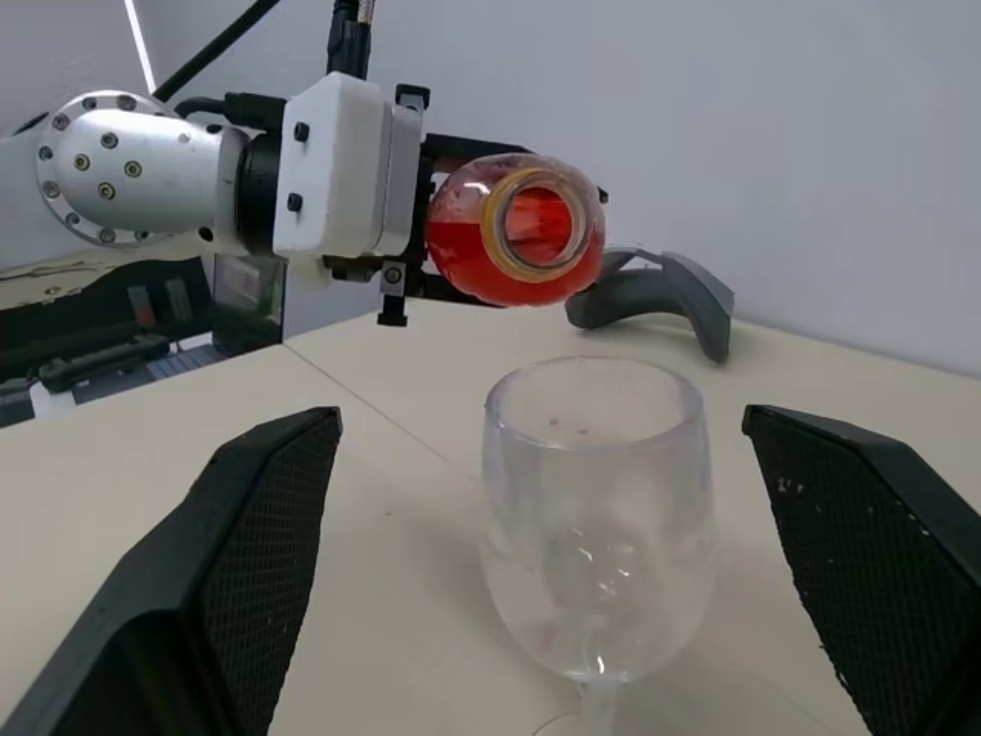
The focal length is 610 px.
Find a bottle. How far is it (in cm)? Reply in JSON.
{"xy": [515, 230], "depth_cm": 18.0}
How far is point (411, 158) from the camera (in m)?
0.195
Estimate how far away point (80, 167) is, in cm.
21.4
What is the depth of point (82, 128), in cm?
21.2
